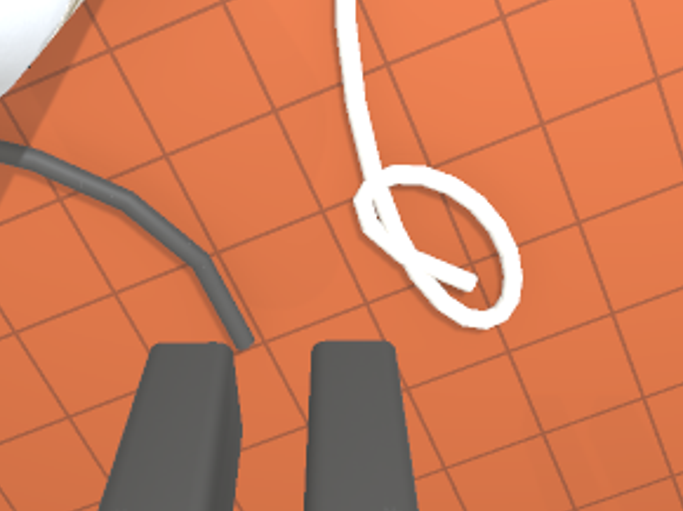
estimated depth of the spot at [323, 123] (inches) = 11.2
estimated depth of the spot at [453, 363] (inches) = 12.7
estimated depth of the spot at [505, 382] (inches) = 12.8
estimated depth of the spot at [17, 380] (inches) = 12.6
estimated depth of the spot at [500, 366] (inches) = 12.7
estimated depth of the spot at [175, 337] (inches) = 12.4
